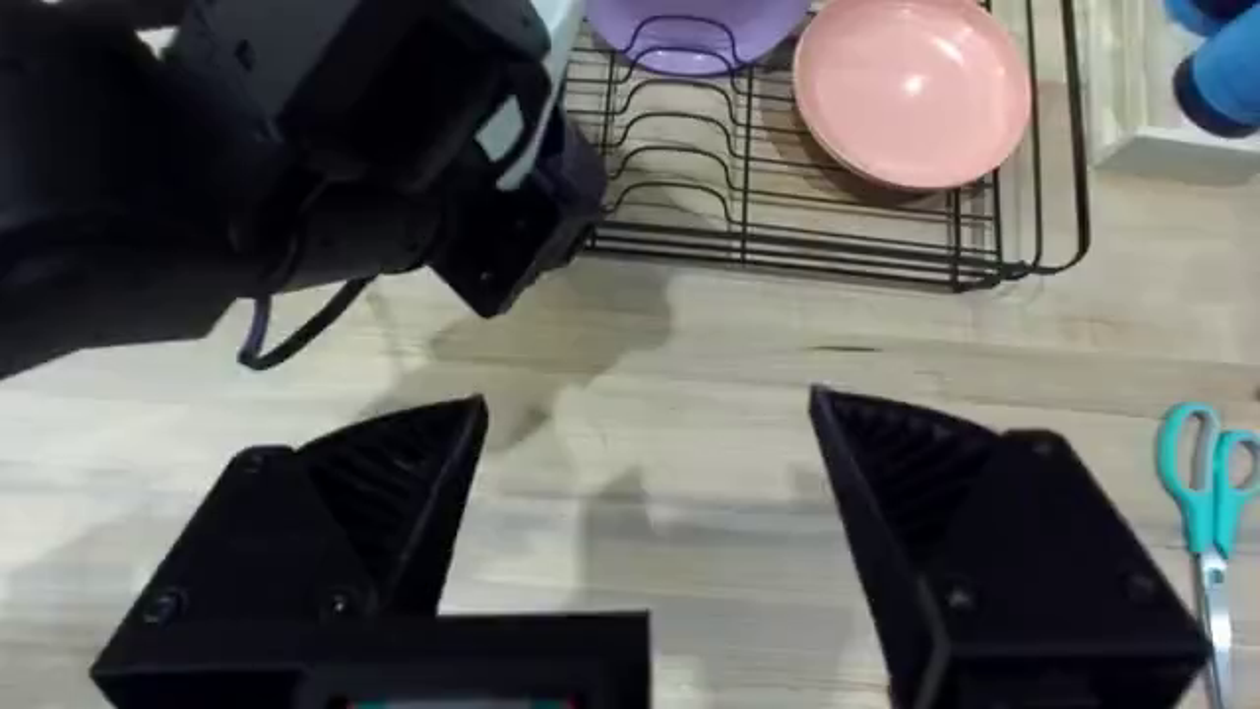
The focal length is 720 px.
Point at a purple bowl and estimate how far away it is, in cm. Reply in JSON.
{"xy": [688, 30], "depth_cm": 54.6}
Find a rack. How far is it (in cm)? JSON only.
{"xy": [790, 197], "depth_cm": 54.8}
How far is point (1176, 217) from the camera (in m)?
0.559
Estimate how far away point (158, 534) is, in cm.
47.4
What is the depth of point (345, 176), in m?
0.209
